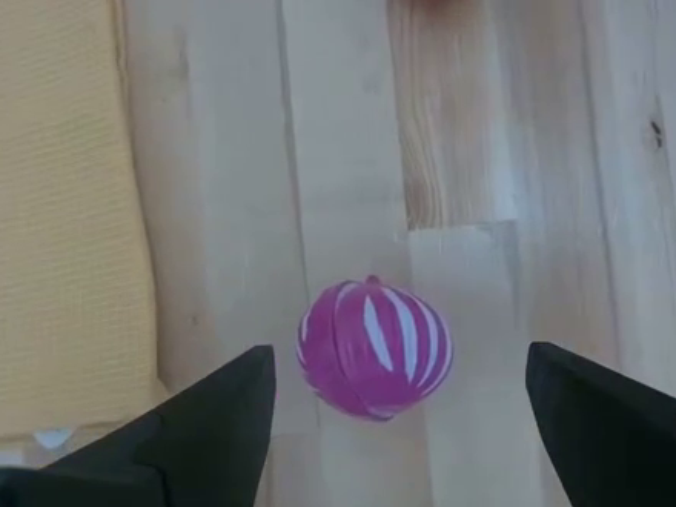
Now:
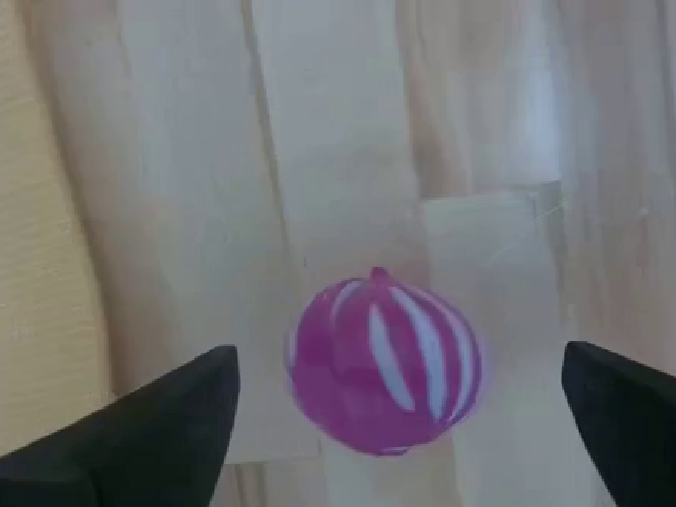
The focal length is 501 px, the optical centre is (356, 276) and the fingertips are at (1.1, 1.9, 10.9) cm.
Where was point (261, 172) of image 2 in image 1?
[287, 204]
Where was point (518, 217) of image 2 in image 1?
[483, 247]
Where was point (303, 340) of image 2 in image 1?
[313, 323]
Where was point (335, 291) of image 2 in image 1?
[339, 288]
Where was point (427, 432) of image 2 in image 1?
[404, 394]
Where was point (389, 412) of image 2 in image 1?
[376, 376]
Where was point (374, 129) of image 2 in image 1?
[374, 174]
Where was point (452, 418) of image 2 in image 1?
[424, 382]
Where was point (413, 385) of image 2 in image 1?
[395, 357]
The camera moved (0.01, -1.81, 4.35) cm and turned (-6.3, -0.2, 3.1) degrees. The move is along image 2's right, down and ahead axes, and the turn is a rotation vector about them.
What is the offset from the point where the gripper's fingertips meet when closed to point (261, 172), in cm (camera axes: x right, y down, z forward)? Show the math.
Same point in image 1: (287, 204)
Lens distortion: small
Corrected for the turn = (287, 204) rotated by (6.3, 0.2, -3.1) degrees = (282, 151)
Disparity in x = 282 - 261 = 21 px
Pixels from centre = 282 - 356 = -74 px
Depth = (focal length × move right - pixels from centre × move ahead) / disparity = (501 × 0.01 - (-74) × 4.35) / 21 = (5.01 - (-321.9)) / 21 = 326.91 / 21 = 15.6 cm
Right of the camera = (x - centre x) × depth / focal length = (261 - 356) × 15.6 / 501 = -3.0 cm
Down from the camera = (y - centre y) × depth / focal length = (172 - 276) × 15.6 / 501 = -3.2 cm
Offset = (right, down, depth) - fingertips = (-3.0, -3.2, 15.6) - (1.1, 1.9, 10.9) = (-4.1, -5.1, 4.7) cm
If I closed now, would that point be between the fingertips? no
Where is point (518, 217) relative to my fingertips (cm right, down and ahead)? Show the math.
Same point in image 1: (483, 247)
Lens distortion: small
Corrected for the turn = (483, 247) rotated by (6.3, 0.2, -3.1) degrees = (483, 184)
Disparity in x = 483 - 518 = -35 px
Pixels from centre = 483 - 356 = 127 px
Depth = (focal length × move right - pixels from centre × move ahead) / disparity = (501 × 0.01 - 127 × 4.35) / (-35) = (5.01 - 552.45) / (-35) = -547.44 / (-35) = 15.6 cm
Right of the camera = (x - centre x) × depth / focal length = (518 - 356) × 15.6 / 501 = 5.0 cm
Down from the camera = (y - centre y) × depth / focal length = (217 - 276) × 15.6 / 501 = -1.8 cm
Offset = (right, down, depth) - fingertips = (5.0, -1.8, 15.6) - (1.1, 1.9, 10.9) = (3.9, -3.7, 4.7) cm
If I closed now, would that point be between the fingertips? no
